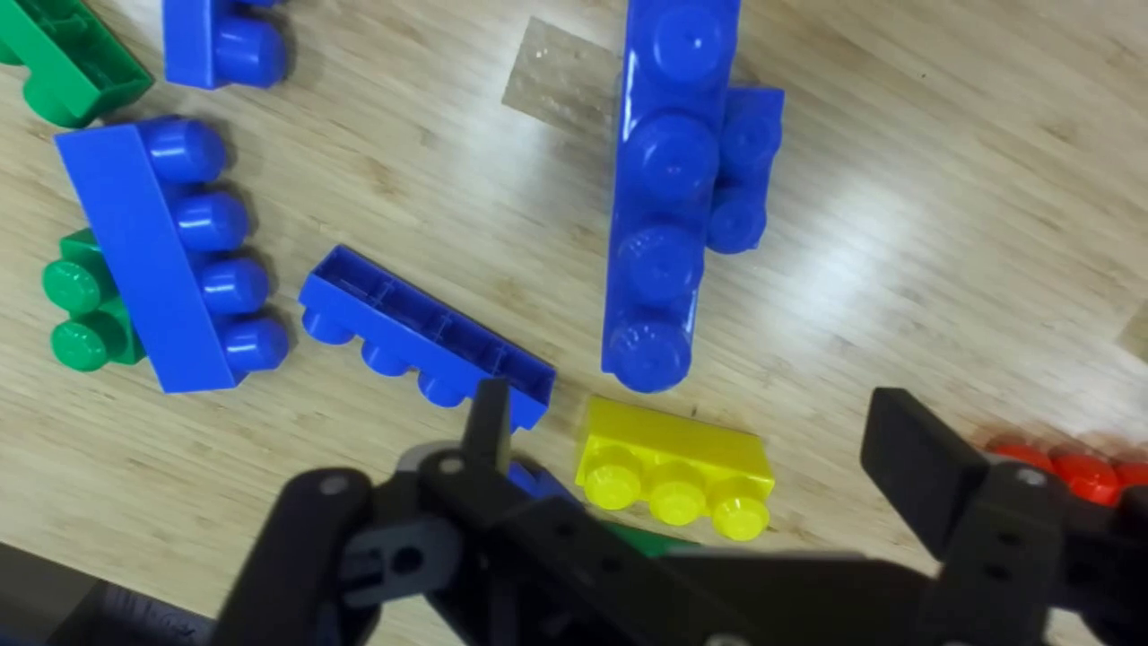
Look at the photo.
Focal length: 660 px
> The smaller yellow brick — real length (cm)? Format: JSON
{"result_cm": 9.6}
